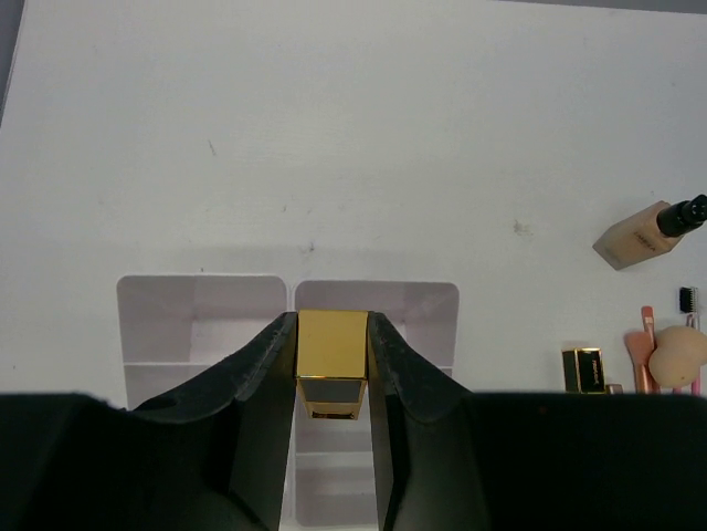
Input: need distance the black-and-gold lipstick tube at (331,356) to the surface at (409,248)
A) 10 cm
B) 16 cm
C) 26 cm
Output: C
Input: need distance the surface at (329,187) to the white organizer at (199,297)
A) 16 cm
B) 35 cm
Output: A
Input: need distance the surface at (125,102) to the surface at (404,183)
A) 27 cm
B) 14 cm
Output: A
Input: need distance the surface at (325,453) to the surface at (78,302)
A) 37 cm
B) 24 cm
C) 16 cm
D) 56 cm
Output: B
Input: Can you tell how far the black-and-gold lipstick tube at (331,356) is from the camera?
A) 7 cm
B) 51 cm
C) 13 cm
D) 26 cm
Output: C
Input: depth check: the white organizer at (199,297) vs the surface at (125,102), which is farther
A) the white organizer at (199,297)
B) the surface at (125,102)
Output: B
